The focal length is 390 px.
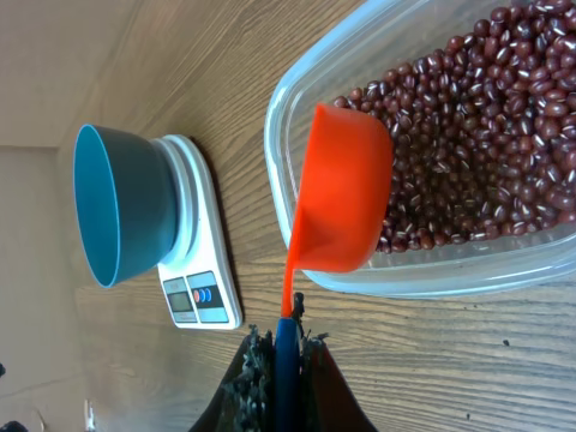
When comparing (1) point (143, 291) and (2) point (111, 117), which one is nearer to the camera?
(1) point (143, 291)

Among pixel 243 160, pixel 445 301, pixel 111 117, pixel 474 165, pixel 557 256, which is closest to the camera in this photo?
pixel 557 256

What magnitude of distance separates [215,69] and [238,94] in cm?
5.0

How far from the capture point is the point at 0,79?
2.231 feet

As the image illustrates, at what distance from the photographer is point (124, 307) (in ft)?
2.358

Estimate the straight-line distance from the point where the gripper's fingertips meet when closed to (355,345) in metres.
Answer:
0.198

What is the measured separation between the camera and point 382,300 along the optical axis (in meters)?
0.256

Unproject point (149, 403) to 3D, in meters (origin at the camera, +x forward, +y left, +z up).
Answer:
(0.660, 0.233, -0.317)

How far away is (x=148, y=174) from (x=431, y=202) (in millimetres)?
266

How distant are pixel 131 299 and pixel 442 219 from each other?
2.034 ft

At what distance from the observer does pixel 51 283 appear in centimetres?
105.1

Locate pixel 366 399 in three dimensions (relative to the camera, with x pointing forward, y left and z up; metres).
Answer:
(0.275, -0.056, -0.130)

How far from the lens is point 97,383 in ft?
3.180

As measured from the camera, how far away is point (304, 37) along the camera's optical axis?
288 millimetres

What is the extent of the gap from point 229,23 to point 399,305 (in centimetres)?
29.2

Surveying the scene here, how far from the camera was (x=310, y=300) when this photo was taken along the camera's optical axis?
0.313 metres

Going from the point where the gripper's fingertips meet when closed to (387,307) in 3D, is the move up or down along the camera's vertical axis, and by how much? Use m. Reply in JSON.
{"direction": "down", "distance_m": 0.026}

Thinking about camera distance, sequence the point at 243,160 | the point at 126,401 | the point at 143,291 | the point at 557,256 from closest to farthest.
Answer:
the point at 557,256 < the point at 243,160 < the point at 143,291 < the point at 126,401

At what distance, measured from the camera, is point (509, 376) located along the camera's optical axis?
0.646 feet

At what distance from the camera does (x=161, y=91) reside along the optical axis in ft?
1.631

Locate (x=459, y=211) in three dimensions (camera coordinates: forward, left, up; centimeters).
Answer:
(18.1, -8.0, 0.2)

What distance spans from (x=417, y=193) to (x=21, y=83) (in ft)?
2.558

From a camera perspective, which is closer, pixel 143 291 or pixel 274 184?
pixel 274 184

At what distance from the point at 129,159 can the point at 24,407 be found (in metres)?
0.964

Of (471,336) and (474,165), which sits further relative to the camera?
(471,336)

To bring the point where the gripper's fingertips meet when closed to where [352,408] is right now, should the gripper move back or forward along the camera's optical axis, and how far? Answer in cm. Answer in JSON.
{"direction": "back", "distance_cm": 3.4}

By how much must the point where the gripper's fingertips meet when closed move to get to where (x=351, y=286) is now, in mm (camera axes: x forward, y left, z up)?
(82, -27, 2)
